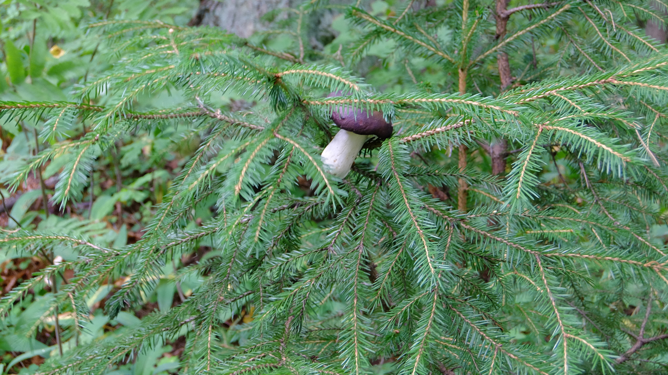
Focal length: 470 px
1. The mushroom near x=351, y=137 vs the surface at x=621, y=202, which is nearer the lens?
the mushroom near x=351, y=137
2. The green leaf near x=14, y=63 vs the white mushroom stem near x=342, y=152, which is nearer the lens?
the white mushroom stem
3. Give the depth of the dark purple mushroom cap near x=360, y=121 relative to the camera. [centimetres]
48.0 centimetres
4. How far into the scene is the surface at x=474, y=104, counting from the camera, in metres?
0.436 metres
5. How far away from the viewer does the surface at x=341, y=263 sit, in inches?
19.5 inches
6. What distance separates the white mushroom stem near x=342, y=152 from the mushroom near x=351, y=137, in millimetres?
20 millimetres
